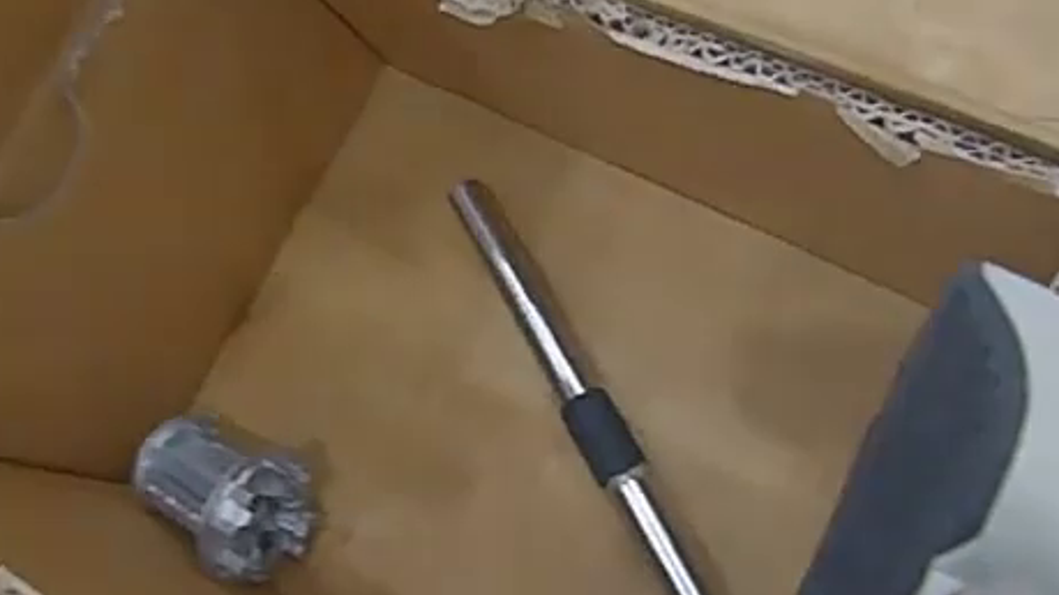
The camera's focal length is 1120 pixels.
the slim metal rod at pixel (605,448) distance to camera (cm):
39
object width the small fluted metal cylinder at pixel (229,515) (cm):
4
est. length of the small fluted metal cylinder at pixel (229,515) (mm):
74
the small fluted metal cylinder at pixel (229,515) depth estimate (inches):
16
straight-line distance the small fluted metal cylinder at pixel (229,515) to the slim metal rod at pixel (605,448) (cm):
14
